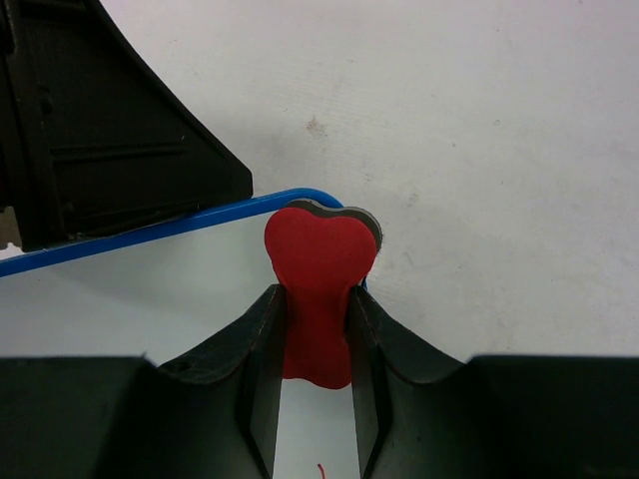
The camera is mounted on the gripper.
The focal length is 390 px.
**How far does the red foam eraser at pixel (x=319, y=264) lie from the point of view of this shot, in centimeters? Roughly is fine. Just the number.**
13

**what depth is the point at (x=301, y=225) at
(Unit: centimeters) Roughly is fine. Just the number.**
13

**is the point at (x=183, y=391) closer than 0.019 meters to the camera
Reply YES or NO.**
NO

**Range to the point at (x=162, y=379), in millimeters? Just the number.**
40

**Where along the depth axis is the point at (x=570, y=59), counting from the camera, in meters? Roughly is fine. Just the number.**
0.31

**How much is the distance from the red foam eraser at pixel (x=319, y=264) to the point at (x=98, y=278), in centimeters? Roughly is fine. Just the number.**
23

